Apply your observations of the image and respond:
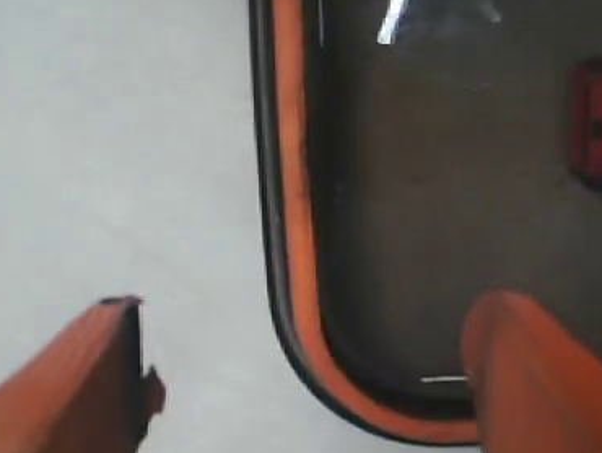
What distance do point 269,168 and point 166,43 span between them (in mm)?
38

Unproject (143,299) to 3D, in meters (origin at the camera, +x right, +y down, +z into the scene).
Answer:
(-0.039, 0.018, 0.204)

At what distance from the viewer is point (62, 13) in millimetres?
184

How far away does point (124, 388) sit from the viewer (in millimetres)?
114

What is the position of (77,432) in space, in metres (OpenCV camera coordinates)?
(-0.026, 0.023, 0.096)

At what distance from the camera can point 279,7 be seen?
0.178 meters

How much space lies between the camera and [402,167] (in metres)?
0.195

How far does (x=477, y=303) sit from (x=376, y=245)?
30 mm

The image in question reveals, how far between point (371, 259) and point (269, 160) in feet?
0.121

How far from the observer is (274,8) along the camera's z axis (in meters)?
0.178

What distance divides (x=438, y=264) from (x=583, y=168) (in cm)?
4.3

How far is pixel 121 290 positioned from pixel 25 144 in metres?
0.043

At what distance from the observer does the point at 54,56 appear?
0.186 m

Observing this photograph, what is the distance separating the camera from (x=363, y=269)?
0.204 m

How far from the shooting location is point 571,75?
18.9 centimetres

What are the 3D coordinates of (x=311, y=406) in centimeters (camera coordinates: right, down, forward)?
(0.3, 4.6, 21.3)

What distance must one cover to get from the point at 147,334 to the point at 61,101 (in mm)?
62

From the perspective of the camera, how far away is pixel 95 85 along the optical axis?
0.188 m
